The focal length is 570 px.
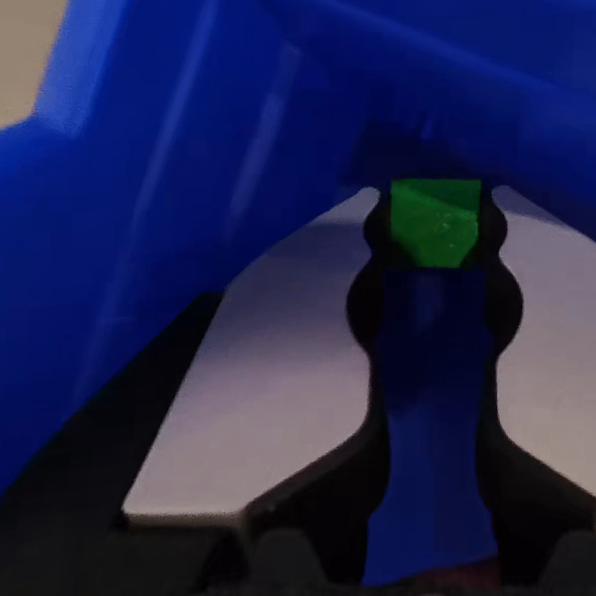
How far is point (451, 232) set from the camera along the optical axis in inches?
4.63

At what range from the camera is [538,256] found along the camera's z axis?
0.094 metres

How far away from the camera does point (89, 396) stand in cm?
8.8

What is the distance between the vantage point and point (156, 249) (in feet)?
0.282

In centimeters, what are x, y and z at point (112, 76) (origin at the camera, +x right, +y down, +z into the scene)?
(-1.8, -2.3, 6.3)

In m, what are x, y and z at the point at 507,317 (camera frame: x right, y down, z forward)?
(0.036, 0.003, 0.092)

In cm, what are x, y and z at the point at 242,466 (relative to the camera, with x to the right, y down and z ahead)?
(-0.5, 1.9, 7.3)

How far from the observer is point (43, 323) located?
73 mm

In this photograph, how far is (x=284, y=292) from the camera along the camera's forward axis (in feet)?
0.319

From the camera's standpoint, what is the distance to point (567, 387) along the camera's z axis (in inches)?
2.84

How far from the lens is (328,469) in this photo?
0.231ft

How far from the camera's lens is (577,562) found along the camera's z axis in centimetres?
5.5
